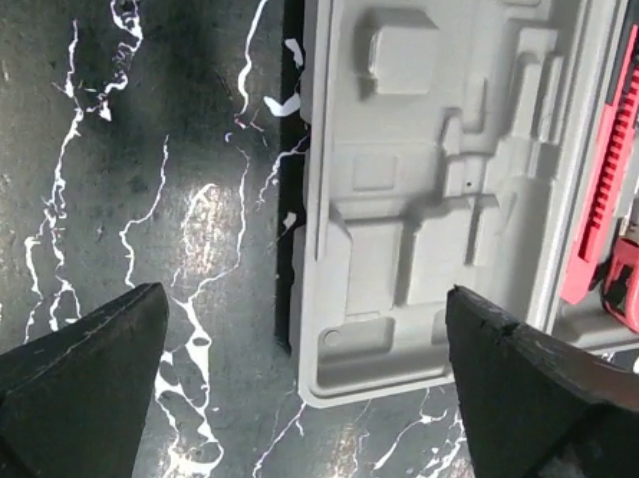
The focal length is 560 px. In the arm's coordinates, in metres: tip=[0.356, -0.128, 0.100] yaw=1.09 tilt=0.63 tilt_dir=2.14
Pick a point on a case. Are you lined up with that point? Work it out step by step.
Case: at (461, 20)
Going straight down, the gripper lands at: (230, 208)
Gap right in the image: about 0.094 m
Gap up in the image: about 0.074 m
Image right, in the arm's axes = (cos(yaw), sin(yaw)) = (cos(1.09), sin(1.09)) = (0.462, 0.887)
Image up, in the arm's axes = (-sin(yaw), cos(yaw)) = (-0.887, 0.462)
Move = gap right * image right + gap up * image up = 0.094 * (0.462, 0.887) + 0.074 * (-0.887, 0.462) = (-0.022, 0.118) m
Goal = tip + move = (0.356, -0.128) + (-0.022, 0.118) = (0.334, -0.010) m
Distance to move = sqrt((-0.022)^2 + 0.118^2) = 0.120 m
Lined up (within 0.02 m)? 0.120 >= 0.02, so no
